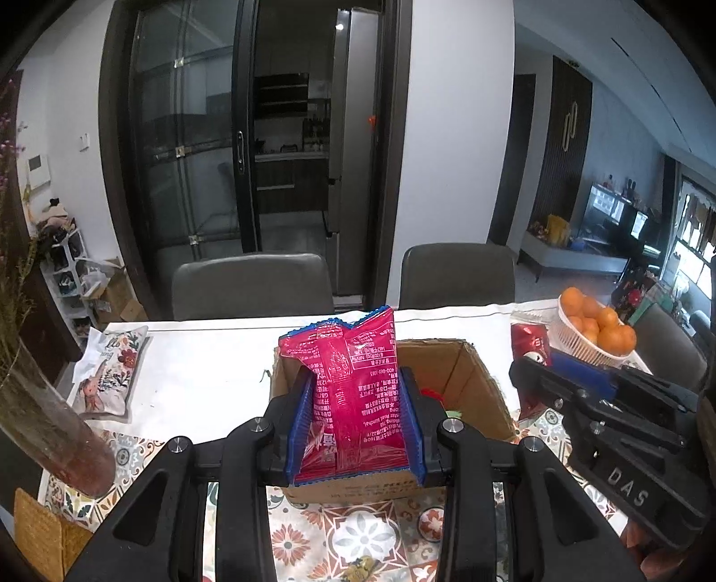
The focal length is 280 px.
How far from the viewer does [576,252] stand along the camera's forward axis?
2079mm

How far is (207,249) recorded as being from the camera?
4.586 feet

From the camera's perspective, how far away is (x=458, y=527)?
42 mm

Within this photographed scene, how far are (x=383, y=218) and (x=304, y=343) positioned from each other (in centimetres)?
131.0

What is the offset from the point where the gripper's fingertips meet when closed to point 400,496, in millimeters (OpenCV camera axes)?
(57, 204, 147)

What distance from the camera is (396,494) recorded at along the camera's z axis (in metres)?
0.26

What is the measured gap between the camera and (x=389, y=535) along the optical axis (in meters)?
0.25

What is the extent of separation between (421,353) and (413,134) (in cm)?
115.9

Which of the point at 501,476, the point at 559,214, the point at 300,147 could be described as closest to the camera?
the point at 501,476

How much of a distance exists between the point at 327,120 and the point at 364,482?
11.502ft

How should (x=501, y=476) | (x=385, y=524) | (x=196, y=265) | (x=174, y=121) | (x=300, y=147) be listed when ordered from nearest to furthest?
1. (x=501, y=476)
2. (x=385, y=524)
3. (x=196, y=265)
4. (x=174, y=121)
5. (x=300, y=147)

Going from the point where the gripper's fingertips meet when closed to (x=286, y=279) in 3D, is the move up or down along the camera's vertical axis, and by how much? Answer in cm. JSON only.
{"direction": "up", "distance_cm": 8.7}

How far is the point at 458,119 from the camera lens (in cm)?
104.7

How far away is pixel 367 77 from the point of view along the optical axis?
106.9cm

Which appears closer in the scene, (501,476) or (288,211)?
(501,476)

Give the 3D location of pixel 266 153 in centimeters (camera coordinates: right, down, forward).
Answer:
(-102.1, -173.8, 272.4)

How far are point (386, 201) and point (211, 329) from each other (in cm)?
104.3

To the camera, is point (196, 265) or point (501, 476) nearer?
point (501, 476)

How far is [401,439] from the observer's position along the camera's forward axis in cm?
10.6

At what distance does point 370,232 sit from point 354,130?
596 millimetres

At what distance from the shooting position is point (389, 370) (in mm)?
108

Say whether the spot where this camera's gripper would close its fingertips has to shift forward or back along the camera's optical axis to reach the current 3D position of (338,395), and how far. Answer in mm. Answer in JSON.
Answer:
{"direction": "back", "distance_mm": 25}

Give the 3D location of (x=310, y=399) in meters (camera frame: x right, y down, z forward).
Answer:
(-0.018, 0.038, 0.104)

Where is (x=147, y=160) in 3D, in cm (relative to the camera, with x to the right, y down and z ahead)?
(-110.5, -76.4, 100.3)

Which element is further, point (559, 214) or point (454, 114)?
point (559, 214)

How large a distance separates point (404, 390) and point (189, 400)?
17.01 inches

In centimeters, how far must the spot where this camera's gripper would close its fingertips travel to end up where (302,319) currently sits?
45.6
